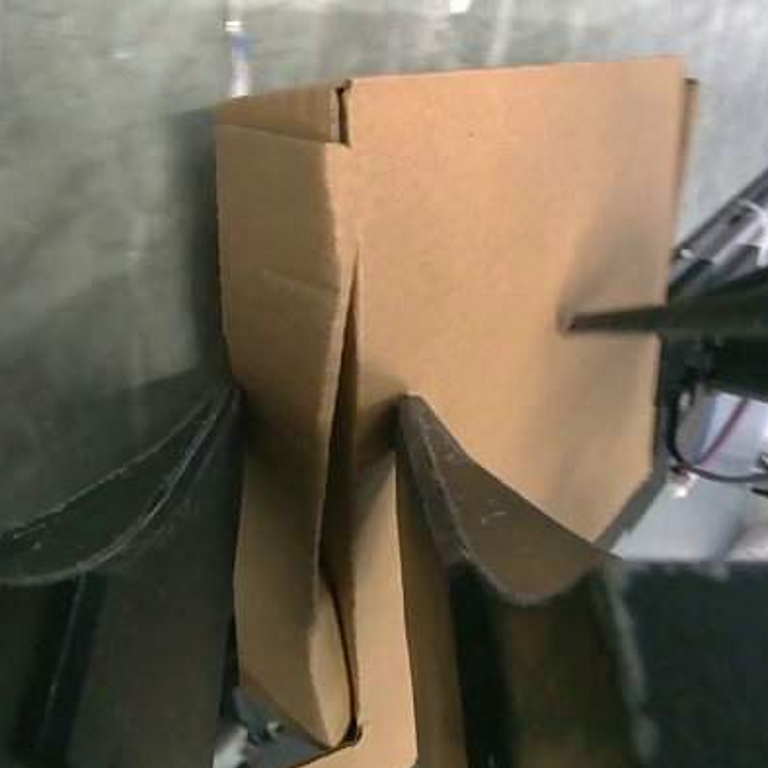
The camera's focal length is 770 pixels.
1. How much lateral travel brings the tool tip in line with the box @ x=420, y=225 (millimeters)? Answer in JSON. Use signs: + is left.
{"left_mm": -18}
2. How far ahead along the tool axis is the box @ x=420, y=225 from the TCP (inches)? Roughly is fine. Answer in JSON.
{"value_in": 1}
